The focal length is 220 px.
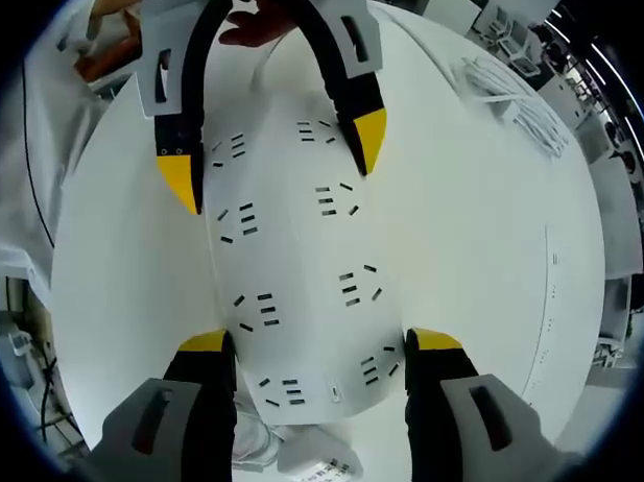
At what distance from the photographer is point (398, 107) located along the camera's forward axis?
163 millimetres

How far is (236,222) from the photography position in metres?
0.106

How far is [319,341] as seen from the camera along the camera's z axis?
0.311ft

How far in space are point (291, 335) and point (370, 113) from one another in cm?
11.9

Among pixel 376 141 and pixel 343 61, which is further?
pixel 376 141

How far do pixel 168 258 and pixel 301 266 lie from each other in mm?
96

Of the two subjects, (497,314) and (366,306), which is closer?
(366,306)

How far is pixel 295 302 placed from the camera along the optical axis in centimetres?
9.8

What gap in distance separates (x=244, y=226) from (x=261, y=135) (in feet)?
0.180

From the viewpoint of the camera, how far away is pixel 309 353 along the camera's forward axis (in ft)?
0.308

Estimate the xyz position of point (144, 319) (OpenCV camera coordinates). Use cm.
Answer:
(-12.7, 5.7, 11.2)

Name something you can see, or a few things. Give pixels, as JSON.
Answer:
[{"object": "charger", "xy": [318, 461]}]

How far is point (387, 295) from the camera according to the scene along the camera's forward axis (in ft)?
0.355

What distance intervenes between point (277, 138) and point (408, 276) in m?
0.118

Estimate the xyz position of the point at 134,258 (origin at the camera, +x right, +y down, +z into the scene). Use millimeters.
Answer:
(-139, 13, 119)

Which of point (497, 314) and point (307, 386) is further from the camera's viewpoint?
point (497, 314)

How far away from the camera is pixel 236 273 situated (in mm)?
103

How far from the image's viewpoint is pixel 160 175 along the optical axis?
132 millimetres
